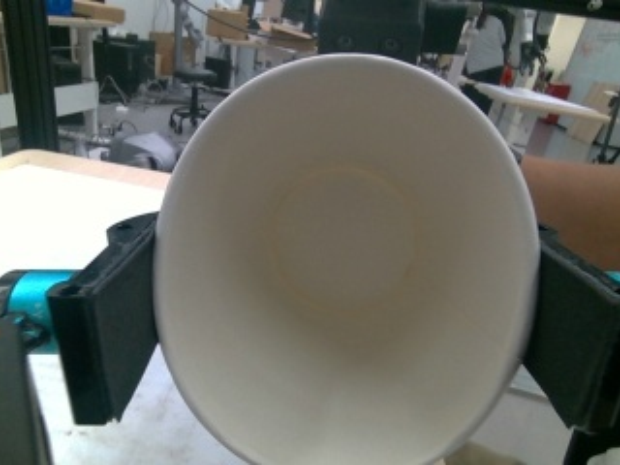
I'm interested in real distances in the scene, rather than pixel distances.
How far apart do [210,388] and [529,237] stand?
6.9 cm

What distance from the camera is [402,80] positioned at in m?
0.082

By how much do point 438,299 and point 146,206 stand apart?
459 mm

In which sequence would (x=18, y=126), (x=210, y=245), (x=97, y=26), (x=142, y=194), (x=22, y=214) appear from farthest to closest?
(x=97, y=26) > (x=18, y=126) > (x=142, y=194) > (x=22, y=214) > (x=210, y=245)

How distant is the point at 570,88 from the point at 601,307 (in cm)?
471.0

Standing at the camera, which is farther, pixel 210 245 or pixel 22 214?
pixel 22 214

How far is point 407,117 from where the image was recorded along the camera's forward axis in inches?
3.43

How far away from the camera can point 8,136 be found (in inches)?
78.81

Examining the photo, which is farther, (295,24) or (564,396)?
(295,24)

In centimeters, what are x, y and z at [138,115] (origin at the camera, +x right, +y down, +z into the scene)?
(-135.0, -92.2, 322.2)

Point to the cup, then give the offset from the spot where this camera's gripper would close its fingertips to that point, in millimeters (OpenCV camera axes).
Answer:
(341,262), offset (4, 0, -10)

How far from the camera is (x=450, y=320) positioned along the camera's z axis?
0.308 feet

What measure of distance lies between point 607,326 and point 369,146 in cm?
5.4

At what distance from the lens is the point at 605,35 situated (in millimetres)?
3738

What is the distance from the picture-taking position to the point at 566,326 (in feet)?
0.245

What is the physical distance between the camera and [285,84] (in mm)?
83

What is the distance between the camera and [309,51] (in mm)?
2391

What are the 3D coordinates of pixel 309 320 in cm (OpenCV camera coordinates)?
(0.0, 2.2, 10.4)
